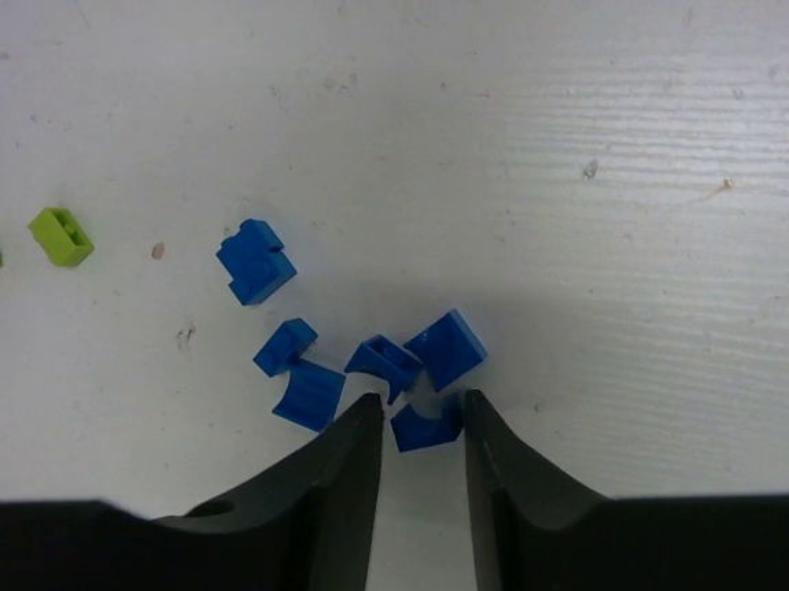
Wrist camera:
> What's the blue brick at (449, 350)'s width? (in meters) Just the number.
0.016
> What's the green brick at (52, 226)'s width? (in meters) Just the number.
0.012
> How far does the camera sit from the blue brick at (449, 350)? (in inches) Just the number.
5.7
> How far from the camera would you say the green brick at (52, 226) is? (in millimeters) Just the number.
165
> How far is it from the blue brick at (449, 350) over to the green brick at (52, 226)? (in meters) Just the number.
0.129
